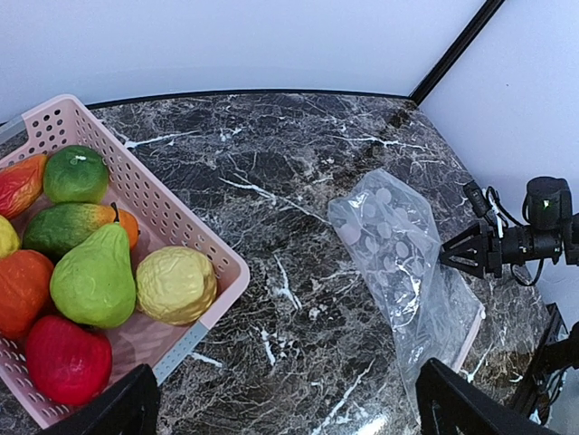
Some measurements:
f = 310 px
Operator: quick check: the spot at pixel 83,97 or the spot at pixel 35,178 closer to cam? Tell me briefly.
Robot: That's the spot at pixel 35,178.
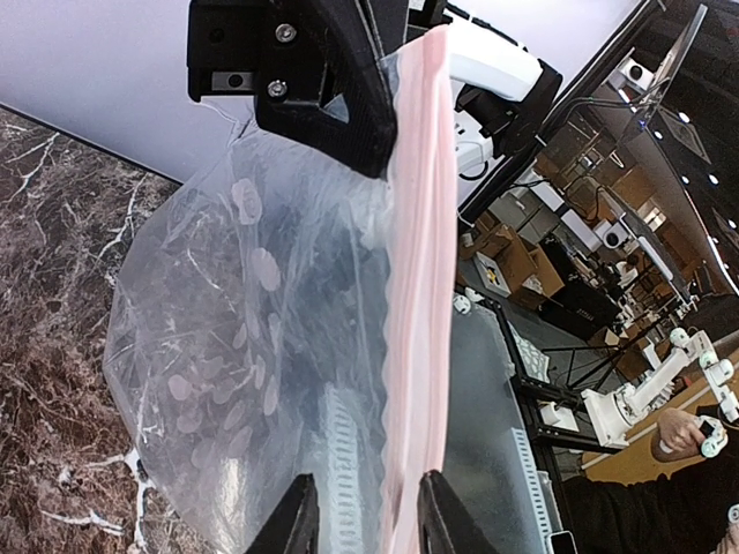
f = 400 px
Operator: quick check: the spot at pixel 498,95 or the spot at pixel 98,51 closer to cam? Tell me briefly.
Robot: That's the spot at pixel 498,95.
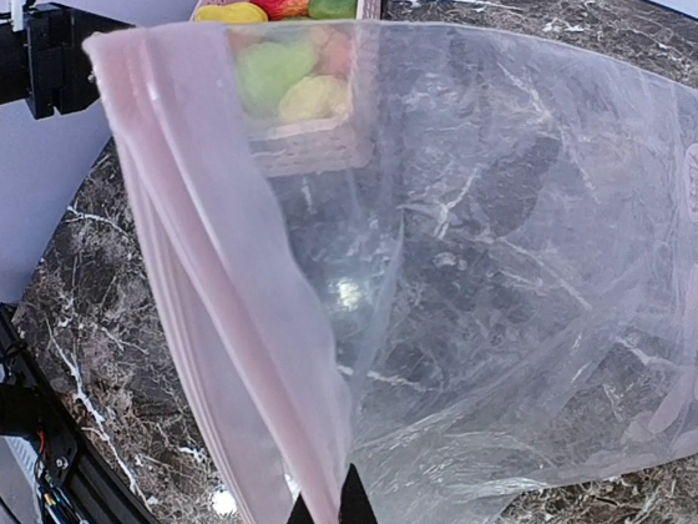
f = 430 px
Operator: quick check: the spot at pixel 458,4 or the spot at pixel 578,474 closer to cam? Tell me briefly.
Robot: That's the spot at pixel 578,474.
